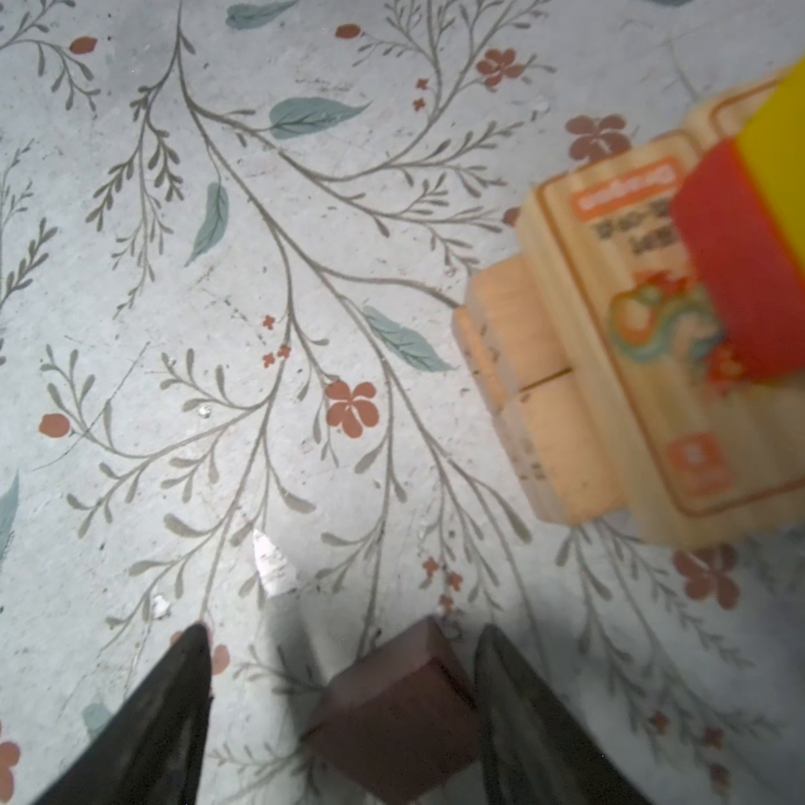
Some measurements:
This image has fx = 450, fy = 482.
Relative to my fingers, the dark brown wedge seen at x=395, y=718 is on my right.
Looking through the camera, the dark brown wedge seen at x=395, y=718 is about 4 inches away.
